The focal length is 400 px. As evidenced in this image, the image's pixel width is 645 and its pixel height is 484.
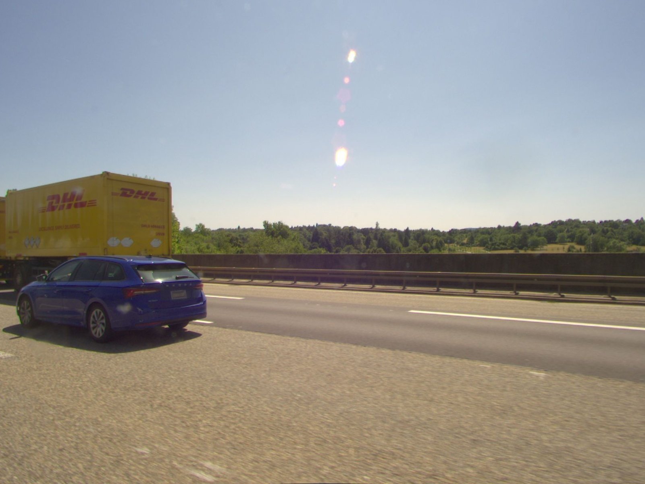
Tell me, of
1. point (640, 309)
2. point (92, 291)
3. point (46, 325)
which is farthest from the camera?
point (640, 309)

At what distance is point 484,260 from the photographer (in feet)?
49.0

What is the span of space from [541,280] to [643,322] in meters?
4.18

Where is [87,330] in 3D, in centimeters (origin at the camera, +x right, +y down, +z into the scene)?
(-462, 169, 776)

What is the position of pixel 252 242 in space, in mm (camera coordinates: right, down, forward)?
(-11387, 137, 64092)

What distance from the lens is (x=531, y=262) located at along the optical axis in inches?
555

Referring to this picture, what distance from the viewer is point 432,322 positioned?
341 inches

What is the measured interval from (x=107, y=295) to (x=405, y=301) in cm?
880

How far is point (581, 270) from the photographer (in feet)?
43.7

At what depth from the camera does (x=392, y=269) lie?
16.9 meters

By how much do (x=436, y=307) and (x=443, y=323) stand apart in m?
2.79

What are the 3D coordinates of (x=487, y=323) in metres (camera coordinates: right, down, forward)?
(3.59, 1.71, 8.59)

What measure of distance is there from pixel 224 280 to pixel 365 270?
24.2 feet

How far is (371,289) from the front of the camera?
15790 millimetres

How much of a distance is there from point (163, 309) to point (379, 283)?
39.2 ft

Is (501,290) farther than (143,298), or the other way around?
(501,290)

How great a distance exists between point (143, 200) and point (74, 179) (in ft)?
8.13

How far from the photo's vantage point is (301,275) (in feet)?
58.6

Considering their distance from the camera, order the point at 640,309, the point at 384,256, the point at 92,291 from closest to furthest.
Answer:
the point at 92,291, the point at 640,309, the point at 384,256

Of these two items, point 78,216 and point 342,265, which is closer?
point 78,216

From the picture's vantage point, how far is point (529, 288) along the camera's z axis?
556 inches

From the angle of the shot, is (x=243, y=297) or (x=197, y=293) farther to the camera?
(x=243, y=297)

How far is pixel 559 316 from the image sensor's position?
9621 mm
